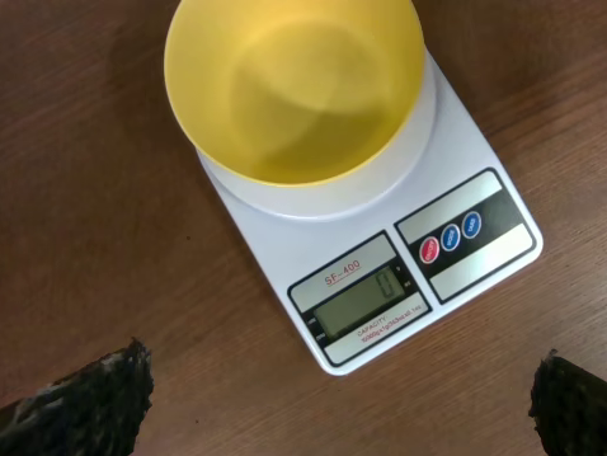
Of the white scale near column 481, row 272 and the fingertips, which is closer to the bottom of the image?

the fingertips

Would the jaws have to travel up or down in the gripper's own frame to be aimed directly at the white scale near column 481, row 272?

down

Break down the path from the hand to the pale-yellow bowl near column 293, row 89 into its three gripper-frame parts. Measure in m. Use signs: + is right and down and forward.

-0.030, -0.041, 0.171

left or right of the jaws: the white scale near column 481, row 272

right

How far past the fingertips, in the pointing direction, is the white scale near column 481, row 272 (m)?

0.137

